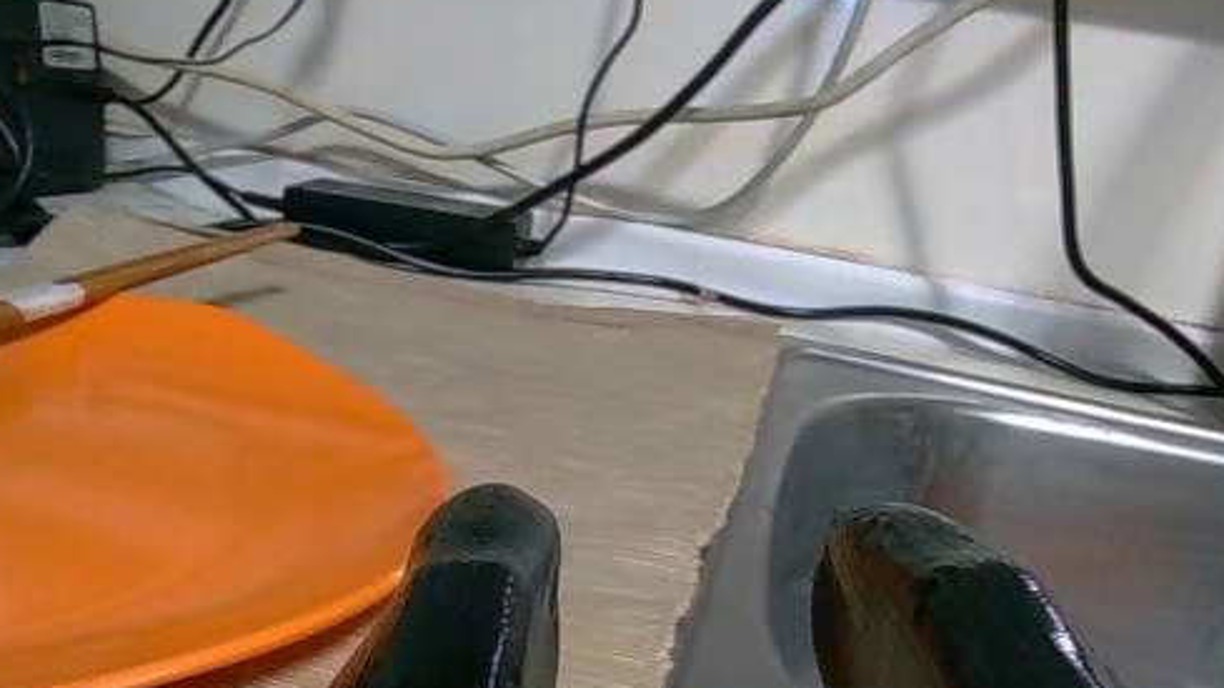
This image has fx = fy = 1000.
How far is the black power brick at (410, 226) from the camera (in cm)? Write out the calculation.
True size ~ 14.1 cm
Edges: (280, 208), (525, 243)
Apparent size = sqrt((525 - 280)**2 + (243 - 208)**2) = 247 px
Depth = focal length * true size / apparent size = 1000 * 14.1 / 247 = 57.1 cm
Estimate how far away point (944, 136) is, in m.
0.54
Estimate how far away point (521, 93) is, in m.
0.58
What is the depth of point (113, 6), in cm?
63.0
